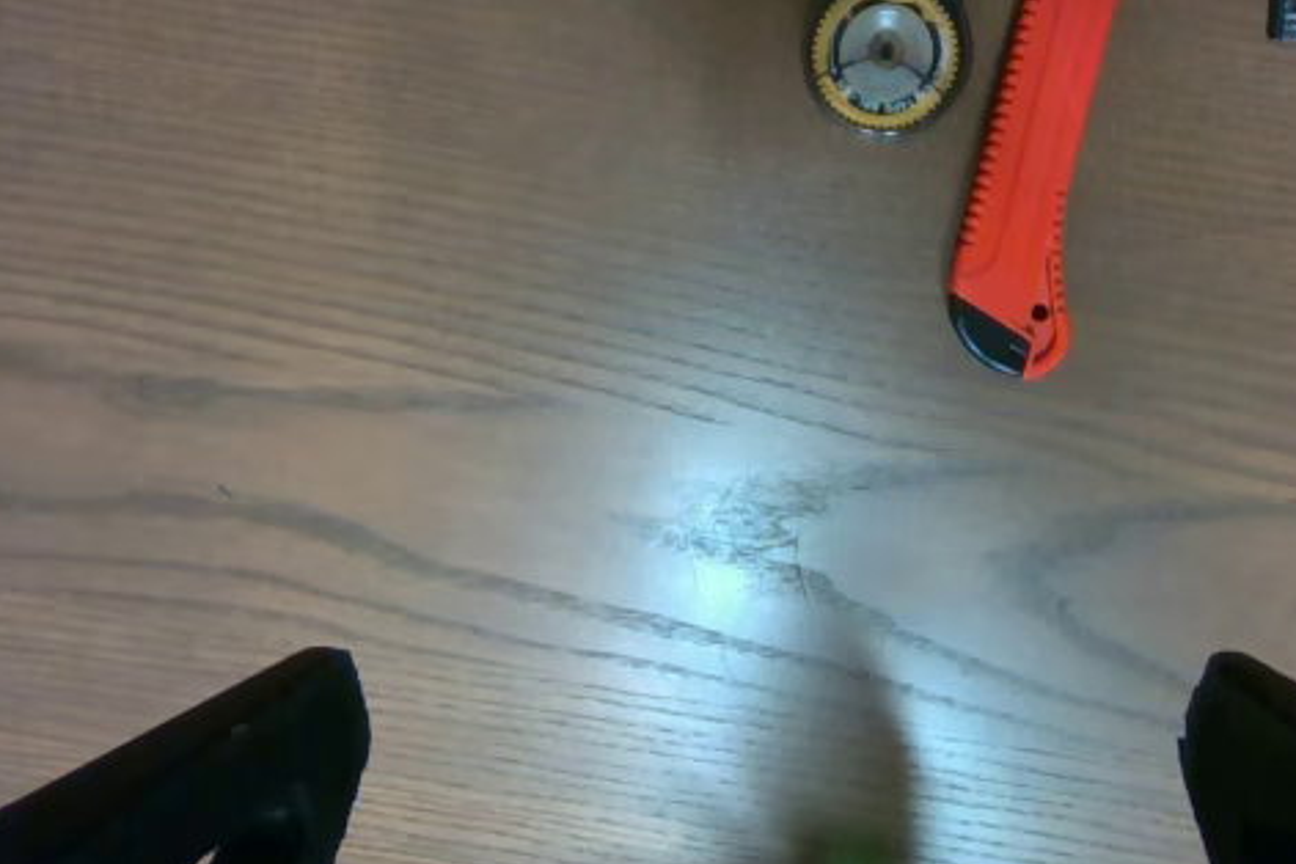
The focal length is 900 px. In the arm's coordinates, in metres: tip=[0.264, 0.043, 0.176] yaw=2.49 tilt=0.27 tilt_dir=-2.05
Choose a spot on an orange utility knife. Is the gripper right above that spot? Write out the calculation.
Orange utility knife: at (1008, 282)
Where the gripper would land: (789, 379)
Offset right in the image ≈ 0.062 m
Offset up in the image ≈ 0.033 m
Image right, in the arm's axes = (cos(yaw), sin(yaw)) = (cos(2.49), sin(2.49)) = (-0.795, 0.606)
Image up, in the arm's axes = (-sin(yaw), cos(yaw)) = (-0.606, -0.795)
Move = offset right * image right + offset up * image up = 0.062 * (-0.795, 0.606) + 0.033 * (-0.606, -0.795) = (-0.069, 0.011) m
Goal = tip + move = (0.264, 0.043) + (-0.069, 0.011) = (0.195, 0.054) m
Distance to move = sqrt((-0.069)^2 + 0.011^2) = 0.070 m
Lined up (within 0.02 m)? 0.070 >= 0.02, so no
